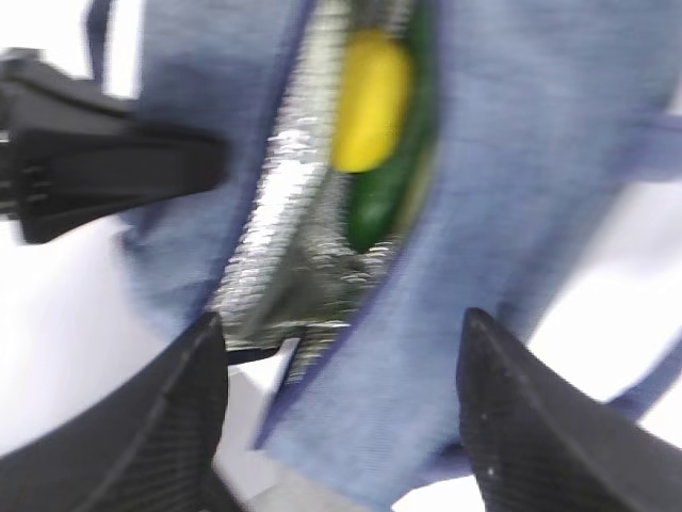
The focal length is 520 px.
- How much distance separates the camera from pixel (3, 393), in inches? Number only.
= 21.6
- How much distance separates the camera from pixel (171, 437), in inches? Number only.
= 3.3
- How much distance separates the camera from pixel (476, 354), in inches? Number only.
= 4.0
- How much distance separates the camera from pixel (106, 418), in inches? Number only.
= 3.0
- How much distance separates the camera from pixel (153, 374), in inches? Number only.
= 3.5
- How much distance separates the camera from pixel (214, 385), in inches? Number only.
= 4.2
